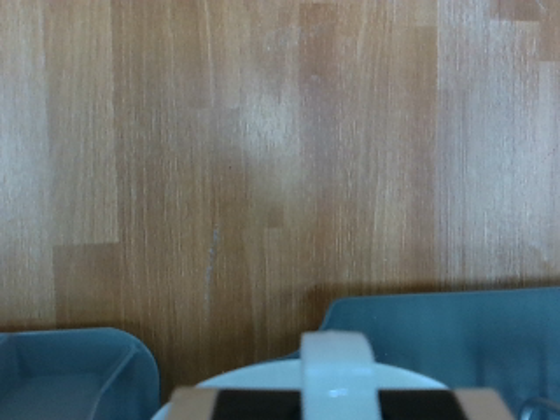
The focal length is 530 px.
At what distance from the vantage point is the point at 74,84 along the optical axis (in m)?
0.23

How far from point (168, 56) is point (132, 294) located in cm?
10.6

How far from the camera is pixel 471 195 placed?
261mm

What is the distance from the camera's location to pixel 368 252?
0.833 ft

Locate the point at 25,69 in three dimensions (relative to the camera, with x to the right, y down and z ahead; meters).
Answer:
(-0.110, -0.058, 0.224)

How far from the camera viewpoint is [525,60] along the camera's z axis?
0.26 meters

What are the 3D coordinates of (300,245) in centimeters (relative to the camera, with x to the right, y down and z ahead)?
(0.5, 1.7, 24.9)

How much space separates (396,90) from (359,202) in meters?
0.06

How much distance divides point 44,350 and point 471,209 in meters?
0.20

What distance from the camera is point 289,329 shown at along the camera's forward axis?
0.25 metres

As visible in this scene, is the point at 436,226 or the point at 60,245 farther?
the point at 436,226

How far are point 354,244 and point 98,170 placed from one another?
120mm

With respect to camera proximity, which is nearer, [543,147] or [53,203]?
[53,203]

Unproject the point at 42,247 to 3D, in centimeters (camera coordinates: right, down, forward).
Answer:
(-10.5, 1.6, 23.0)

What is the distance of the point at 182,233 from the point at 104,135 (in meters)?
0.05

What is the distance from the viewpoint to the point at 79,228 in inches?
9.14

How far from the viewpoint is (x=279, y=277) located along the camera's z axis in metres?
0.25

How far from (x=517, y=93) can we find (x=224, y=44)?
5.59 inches

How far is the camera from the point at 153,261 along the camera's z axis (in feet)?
0.78

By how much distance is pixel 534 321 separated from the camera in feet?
0.81
